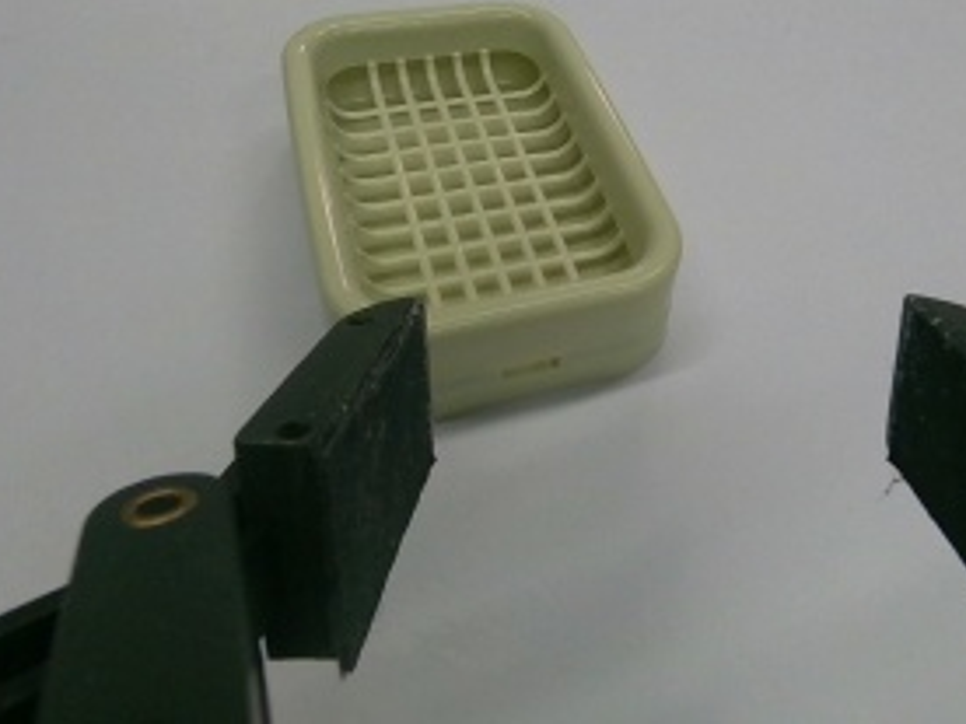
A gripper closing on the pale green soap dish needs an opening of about 8 cm.
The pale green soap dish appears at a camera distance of 21 cm.
